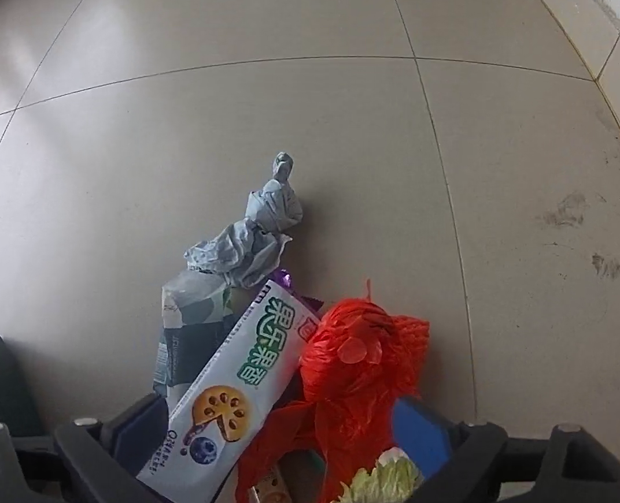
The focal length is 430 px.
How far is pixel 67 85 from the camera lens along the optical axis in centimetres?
58.9

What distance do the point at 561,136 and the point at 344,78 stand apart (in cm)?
28.5

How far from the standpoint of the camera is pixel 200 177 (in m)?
0.46

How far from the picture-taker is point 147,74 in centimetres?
56.9

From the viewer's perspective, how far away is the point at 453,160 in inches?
17.87

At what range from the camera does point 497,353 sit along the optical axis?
1.169 ft

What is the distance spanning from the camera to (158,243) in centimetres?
42.6

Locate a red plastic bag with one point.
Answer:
(350,369)

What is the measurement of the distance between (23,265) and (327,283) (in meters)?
0.35

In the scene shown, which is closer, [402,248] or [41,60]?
[402,248]

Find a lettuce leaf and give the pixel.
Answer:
[378,482]

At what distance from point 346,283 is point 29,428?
315 millimetres

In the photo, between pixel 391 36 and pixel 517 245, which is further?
pixel 391 36

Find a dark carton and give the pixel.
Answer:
(183, 341)

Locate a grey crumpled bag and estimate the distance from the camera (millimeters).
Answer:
(257, 236), 372 millimeters

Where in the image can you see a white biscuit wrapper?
[229,398]

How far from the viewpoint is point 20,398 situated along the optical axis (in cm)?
30.3

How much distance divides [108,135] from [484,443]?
1.847ft

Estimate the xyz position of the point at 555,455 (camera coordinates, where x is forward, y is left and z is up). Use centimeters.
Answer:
(7.1, -5.2, -4.0)

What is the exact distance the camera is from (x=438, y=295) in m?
0.39

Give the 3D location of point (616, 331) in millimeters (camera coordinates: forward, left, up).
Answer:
(354, -314, -70)

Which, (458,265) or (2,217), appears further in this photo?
(2,217)
